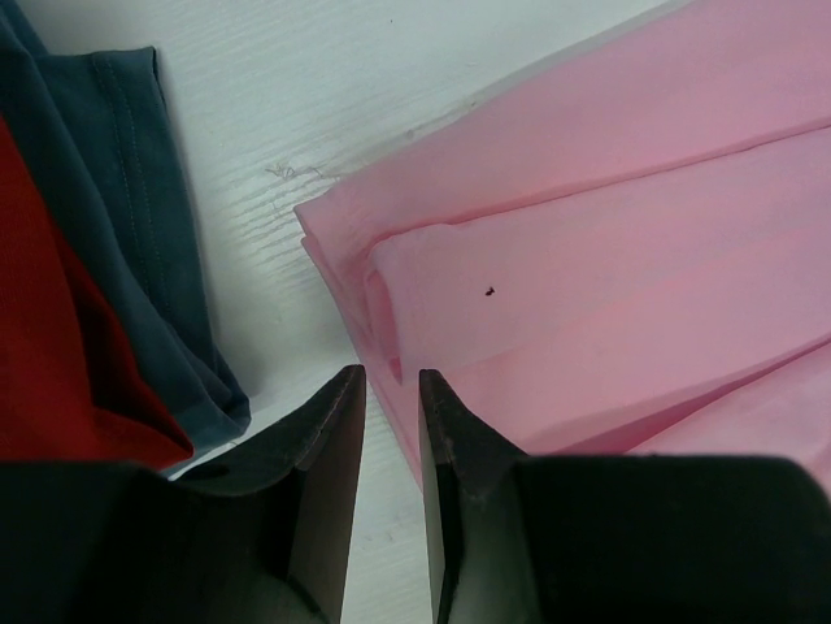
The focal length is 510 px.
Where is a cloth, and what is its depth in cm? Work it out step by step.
Location: (599, 250)
Endpoints: (543, 73), (699, 408)
Size in the image = √((699 - 543)² + (408 - 73)²) = 370 px
Real size ≈ 15.9 cm
Depth = focal length × real size / size in the image = 510 × 15.9 / 370 = 21.9 cm
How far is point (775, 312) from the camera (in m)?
0.216
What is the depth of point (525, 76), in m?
0.189
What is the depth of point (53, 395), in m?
0.121
